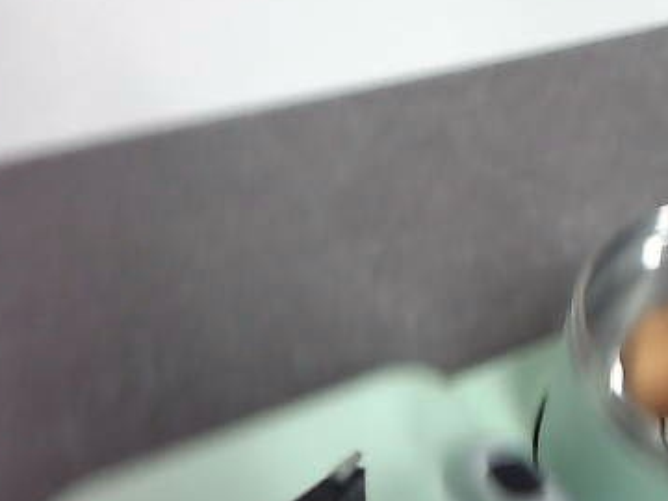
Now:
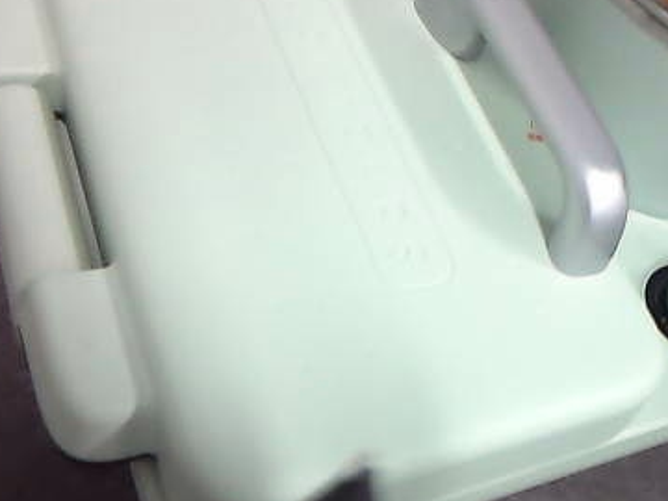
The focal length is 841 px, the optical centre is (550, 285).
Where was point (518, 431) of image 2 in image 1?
out of view
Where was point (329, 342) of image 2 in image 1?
out of view
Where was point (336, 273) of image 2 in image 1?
out of view
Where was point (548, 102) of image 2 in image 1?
out of view
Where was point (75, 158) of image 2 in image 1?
out of view
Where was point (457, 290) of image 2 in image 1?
out of view
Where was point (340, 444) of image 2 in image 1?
out of view
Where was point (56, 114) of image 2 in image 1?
out of view
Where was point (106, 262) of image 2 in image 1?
out of view
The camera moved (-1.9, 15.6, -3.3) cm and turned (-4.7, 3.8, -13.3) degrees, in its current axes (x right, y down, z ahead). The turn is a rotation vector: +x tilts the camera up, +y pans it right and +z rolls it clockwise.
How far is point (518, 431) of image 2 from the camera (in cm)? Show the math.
In image 1: out of view, so can't triangulate
Depth: about 25.8 cm
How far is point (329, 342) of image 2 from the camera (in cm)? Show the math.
In image 1: out of view, so can't triangulate
Depth: about 24.6 cm
